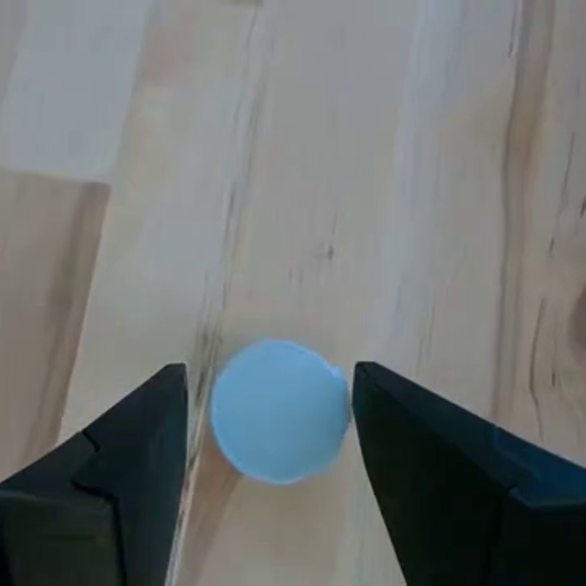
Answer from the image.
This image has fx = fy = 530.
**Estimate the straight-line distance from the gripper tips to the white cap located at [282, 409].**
1.0 cm

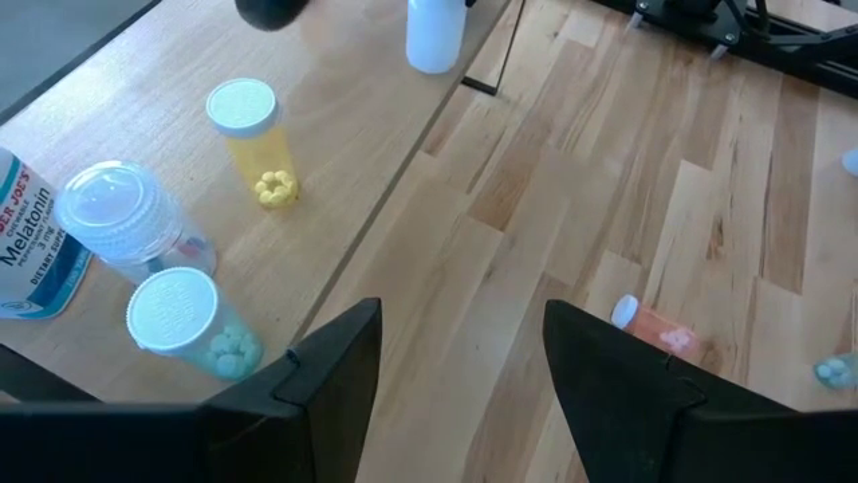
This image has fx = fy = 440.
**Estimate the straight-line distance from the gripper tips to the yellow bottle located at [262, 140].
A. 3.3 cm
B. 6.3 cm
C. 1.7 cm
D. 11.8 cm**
D. 11.8 cm

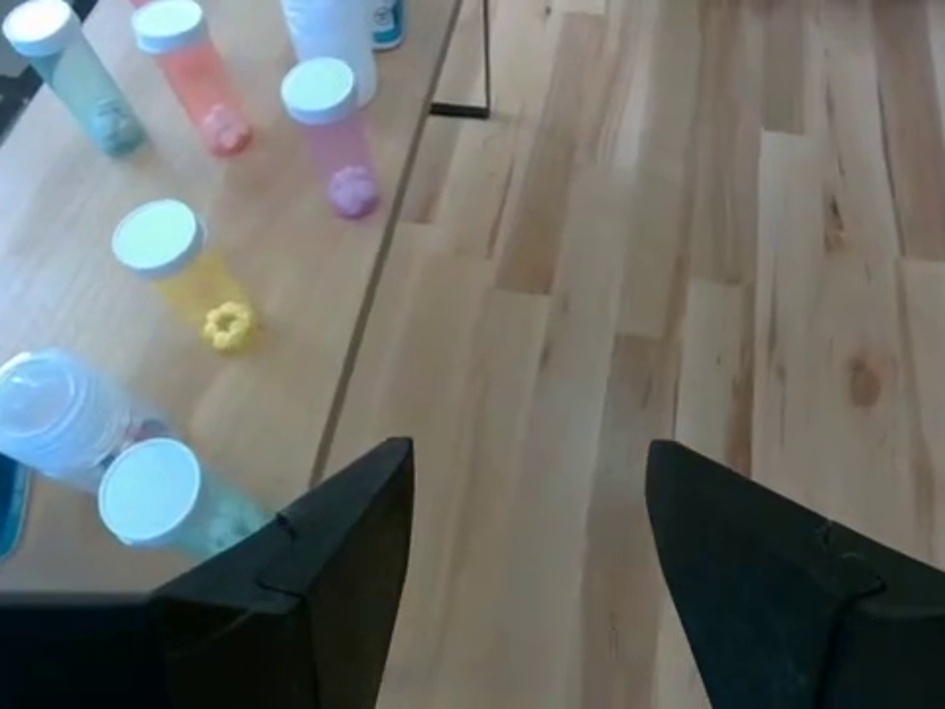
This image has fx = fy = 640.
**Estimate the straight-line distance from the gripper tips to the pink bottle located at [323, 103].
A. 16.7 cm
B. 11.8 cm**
A. 16.7 cm

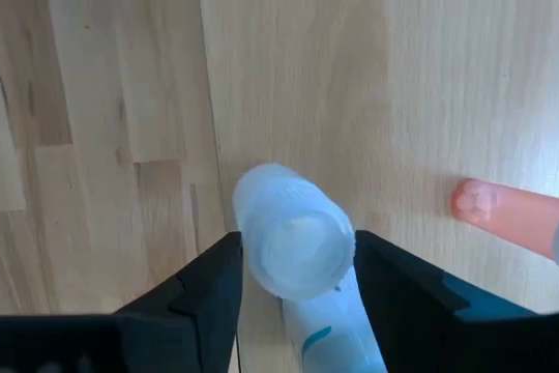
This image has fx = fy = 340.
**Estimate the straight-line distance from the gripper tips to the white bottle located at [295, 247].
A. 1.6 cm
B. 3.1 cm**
A. 1.6 cm

